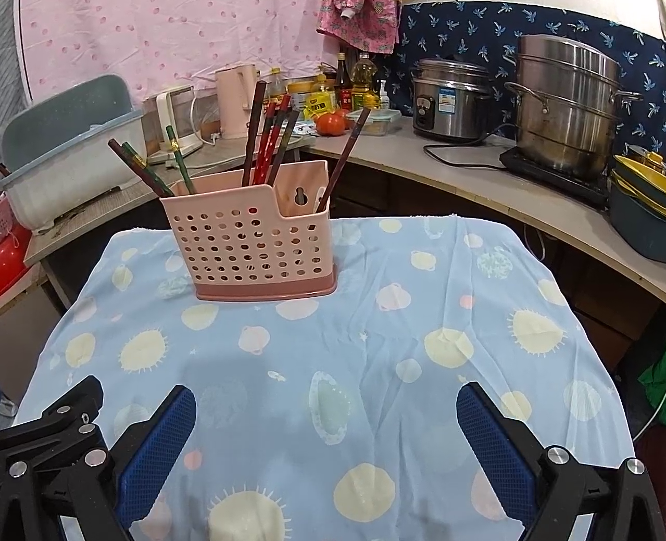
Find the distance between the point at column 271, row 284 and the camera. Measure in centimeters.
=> Close to 37.8 cm.
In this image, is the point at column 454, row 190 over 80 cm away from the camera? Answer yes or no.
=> No
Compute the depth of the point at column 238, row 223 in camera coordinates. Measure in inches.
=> I'd estimate 13.1 in.
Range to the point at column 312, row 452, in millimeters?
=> The camera is 229 mm from the point at column 312, row 452.
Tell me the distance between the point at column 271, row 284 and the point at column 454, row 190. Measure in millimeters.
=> About 424 mm.
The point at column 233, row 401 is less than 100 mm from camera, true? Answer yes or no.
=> No
